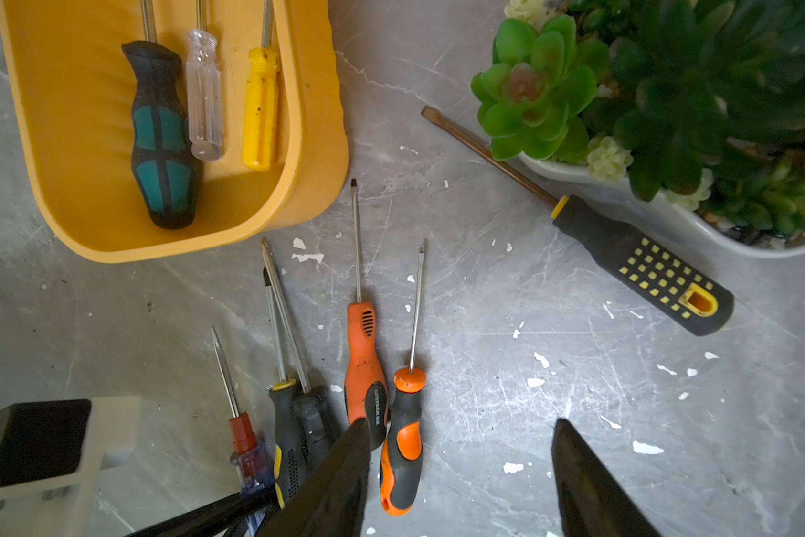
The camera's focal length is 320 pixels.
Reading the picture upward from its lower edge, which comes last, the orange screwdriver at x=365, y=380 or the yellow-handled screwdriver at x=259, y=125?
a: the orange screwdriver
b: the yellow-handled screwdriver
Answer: b
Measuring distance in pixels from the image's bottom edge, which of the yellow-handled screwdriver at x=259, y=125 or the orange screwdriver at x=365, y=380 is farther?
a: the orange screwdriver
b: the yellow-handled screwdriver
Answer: b
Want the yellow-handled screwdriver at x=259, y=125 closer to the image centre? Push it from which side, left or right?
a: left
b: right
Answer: a
